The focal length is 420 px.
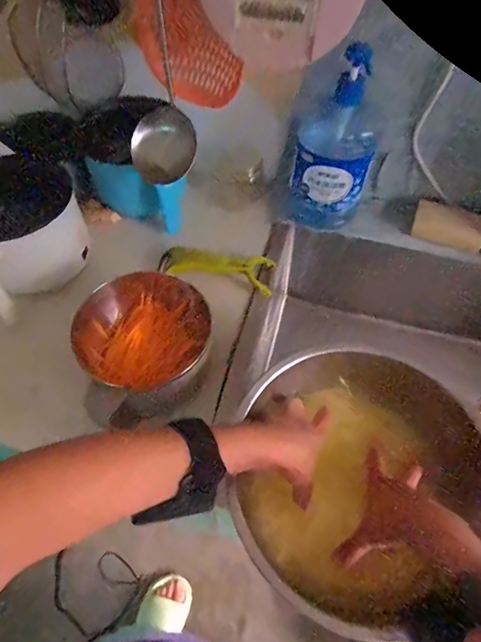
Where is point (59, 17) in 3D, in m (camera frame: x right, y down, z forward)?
(-0.172, -0.287, 0.400)

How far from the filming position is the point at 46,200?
0.622 m

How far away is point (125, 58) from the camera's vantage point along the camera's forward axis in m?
0.487

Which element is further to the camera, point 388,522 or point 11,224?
point 11,224

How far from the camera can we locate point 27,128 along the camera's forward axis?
533 mm

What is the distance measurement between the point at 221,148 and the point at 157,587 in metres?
1.000

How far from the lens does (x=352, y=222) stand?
71.1cm

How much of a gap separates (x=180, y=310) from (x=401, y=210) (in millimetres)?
409

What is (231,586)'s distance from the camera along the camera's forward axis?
1.087m

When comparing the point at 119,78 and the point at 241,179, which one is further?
the point at 241,179

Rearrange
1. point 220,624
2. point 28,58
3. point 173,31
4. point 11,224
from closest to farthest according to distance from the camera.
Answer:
point 28,58, point 173,31, point 11,224, point 220,624

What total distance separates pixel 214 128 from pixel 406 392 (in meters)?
0.444

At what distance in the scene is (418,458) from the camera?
442 millimetres

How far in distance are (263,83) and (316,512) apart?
0.541 meters

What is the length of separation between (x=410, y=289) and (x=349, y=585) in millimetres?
502

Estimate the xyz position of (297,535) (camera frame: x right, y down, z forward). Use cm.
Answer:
(5.7, 21.6, 42.5)

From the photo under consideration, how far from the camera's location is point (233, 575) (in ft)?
3.590

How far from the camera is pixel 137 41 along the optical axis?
47.9 centimetres

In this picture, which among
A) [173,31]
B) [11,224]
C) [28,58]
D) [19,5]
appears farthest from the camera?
[11,224]

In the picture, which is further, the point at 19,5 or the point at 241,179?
the point at 241,179

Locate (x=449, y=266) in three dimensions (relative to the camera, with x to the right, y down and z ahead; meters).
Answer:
(0.346, -0.091, 0.699)

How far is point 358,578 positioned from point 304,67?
1.979ft

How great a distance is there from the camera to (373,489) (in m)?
0.438
